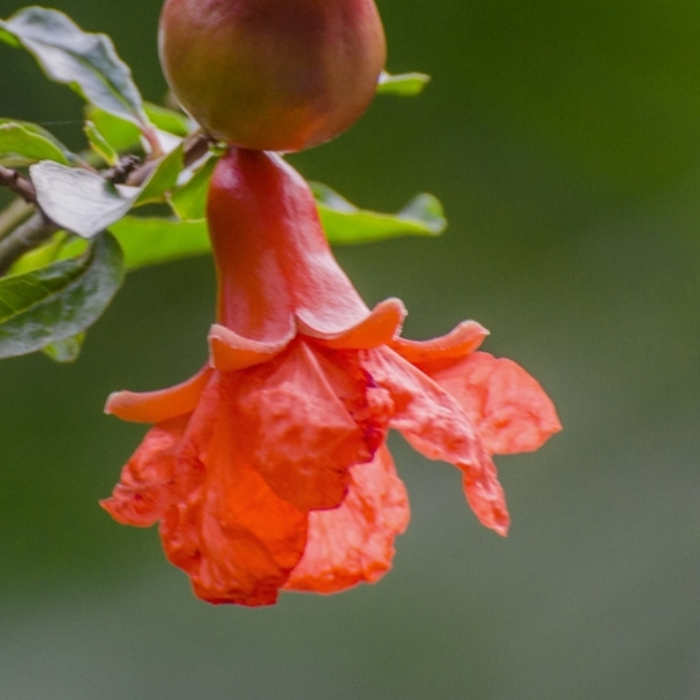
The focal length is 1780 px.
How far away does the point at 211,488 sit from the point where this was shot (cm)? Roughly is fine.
19 centimeters.
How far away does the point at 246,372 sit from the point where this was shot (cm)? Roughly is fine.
20 centimeters.
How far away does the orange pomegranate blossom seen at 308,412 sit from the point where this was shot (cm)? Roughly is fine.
19 centimeters.
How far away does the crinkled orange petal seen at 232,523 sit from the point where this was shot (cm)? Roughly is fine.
19 centimeters.
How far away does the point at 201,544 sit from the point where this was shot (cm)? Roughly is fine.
19 centimeters.
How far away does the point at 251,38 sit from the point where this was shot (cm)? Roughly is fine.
20 centimeters.
